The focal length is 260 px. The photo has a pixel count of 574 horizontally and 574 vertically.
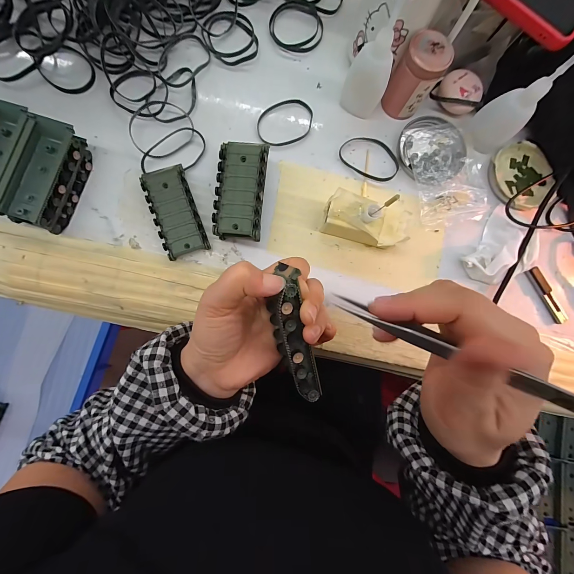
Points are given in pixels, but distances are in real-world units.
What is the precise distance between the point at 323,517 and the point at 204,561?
0.160 meters

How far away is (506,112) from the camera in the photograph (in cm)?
27.3

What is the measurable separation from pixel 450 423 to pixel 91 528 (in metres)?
0.369

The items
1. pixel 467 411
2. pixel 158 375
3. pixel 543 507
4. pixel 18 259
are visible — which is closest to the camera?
pixel 467 411

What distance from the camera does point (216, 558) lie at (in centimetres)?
33.8

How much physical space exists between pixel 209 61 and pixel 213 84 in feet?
0.099

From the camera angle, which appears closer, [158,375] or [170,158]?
[158,375]

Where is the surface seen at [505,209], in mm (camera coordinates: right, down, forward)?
(248, -89, 300)

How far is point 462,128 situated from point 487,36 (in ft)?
0.289

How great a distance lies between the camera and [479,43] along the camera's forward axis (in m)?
0.293

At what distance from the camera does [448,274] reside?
11.91 inches

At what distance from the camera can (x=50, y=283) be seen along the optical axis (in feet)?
0.850

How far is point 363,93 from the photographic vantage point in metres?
0.284

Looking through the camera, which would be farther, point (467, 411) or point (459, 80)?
point (459, 80)

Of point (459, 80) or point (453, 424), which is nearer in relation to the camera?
point (453, 424)

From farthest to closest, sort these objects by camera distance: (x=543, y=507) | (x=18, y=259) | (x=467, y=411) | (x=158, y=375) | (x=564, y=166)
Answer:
(x=543, y=507), (x=564, y=166), (x=18, y=259), (x=158, y=375), (x=467, y=411)

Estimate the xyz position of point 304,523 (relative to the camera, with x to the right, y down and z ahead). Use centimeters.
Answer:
(2.5, 33.1, 36.9)

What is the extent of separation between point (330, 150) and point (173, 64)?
199 mm

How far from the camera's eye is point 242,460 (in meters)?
0.399

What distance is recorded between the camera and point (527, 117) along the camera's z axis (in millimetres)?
269

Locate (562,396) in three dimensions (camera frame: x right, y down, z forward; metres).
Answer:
(0.118, 0.047, 0.113)

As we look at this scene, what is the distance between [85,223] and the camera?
0.275 metres

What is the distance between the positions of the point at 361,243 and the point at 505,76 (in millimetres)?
295
